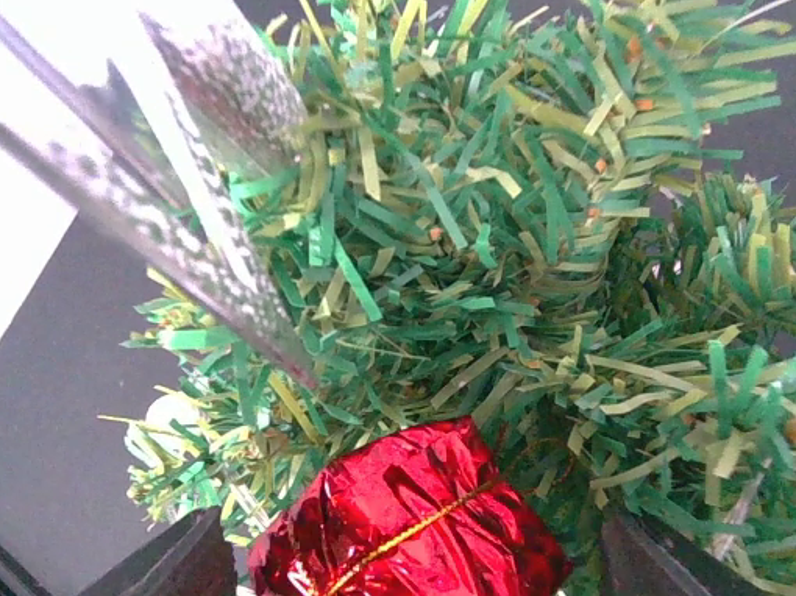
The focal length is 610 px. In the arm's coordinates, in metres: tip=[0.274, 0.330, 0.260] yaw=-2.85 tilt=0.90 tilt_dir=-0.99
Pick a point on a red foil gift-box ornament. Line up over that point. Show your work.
Red foil gift-box ornament: pixel (411, 567)
Where the gripper would land: (417, 538)
Gap right in the picture ≈ 0.004 m
Gap up in the picture ≈ -0.004 m
Picture right, in the arm's axes = (cos(yaw), sin(yaw)) = (cos(-2.85), sin(-2.85)) = (-0.958, -0.287)
Picture up, in the arm's axes = (-sin(yaw), cos(yaw)) = (0.287, -0.958)
Move = gap right · picture right + gap up · picture up = 0.004 · (-0.958, -0.287) + (-0.004) · (0.287, -0.958) = (-0.005, 0.003) m
Goal = tip + move = (0.274, 0.330) + (-0.005, 0.003) = (0.269, 0.333) m
Length of the move = √((-0.005)² + 0.003²) = 0.006 m
Lined up to begin with (within 0.02 m)? 0.006 < 0.02, so yes
